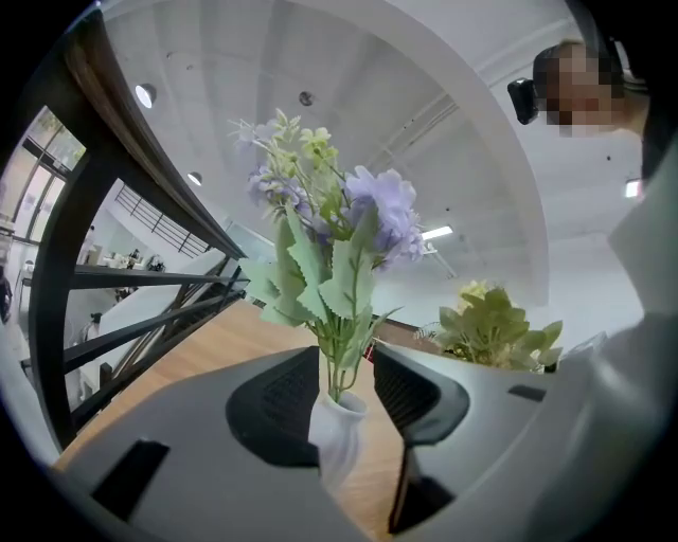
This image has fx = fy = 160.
Prompt: 1.4 feet — is pixel column 193, row 277 closer than that to the camera?
Response: no

Prompt: 30 feet — is pixel column 194, row 267 closer than that to the camera?
Response: yes

Prompt: 4 feet — is pixel column 360, row 138 closer than that to the camera?
Response: no

Prompt: 4 feet — is pixel column 415, row 167 closer than that to the camera?
Response: no

Prompt: 30 feet — is pixel column 212, row 201 closer than that to the camera?
Response: yes

Prompt: 30 feet — is pixel column 441, row 304 closer than that to the camera?
Response: yes

Prompt: Determine whether pixel column 431, row 263 is located at a distance greater than 30 feet from the camera.
Response: no

